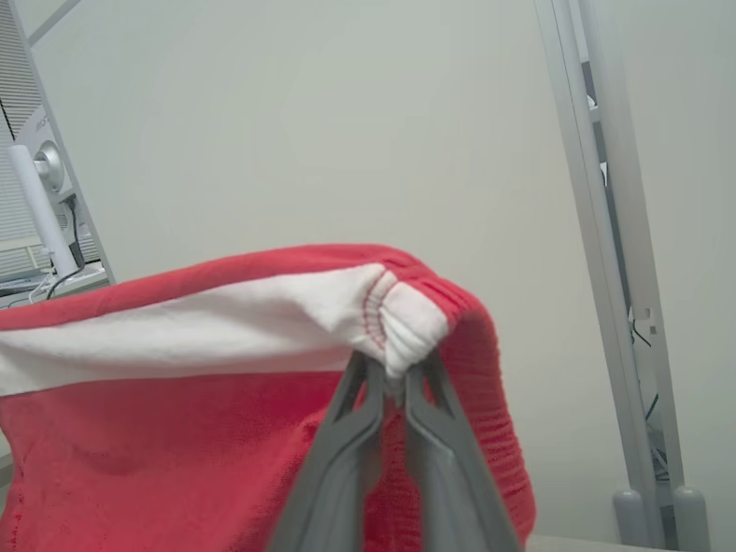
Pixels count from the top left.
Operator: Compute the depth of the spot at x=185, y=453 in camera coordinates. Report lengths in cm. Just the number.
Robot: 16.3
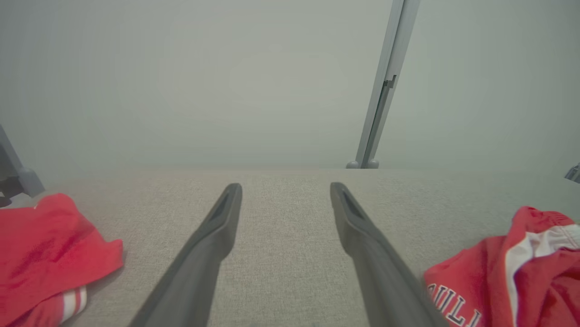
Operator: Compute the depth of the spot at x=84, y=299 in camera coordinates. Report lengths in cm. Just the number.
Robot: 16.8
